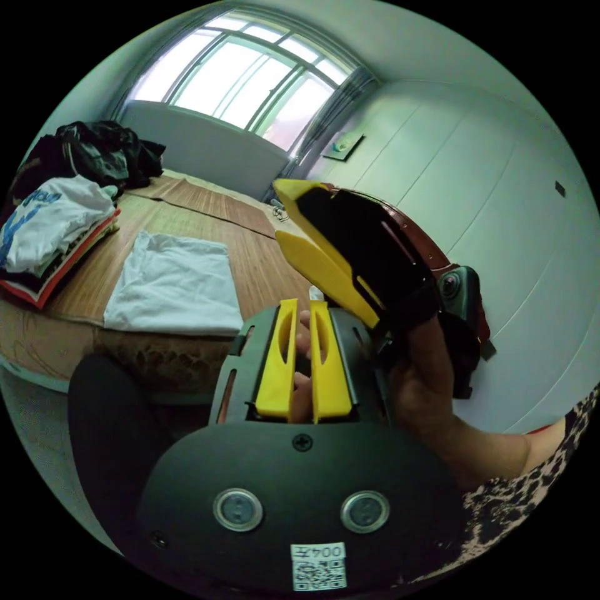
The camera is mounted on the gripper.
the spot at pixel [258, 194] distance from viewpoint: 2264mm
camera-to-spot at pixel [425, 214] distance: 1030mm
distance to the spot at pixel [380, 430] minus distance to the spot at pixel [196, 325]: -278mm
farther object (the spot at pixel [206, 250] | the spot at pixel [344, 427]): The spot at pixel [206, 250]
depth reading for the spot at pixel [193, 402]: 363mm
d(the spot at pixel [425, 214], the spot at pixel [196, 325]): 1530mm
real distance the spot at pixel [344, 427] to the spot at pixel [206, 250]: 642mm
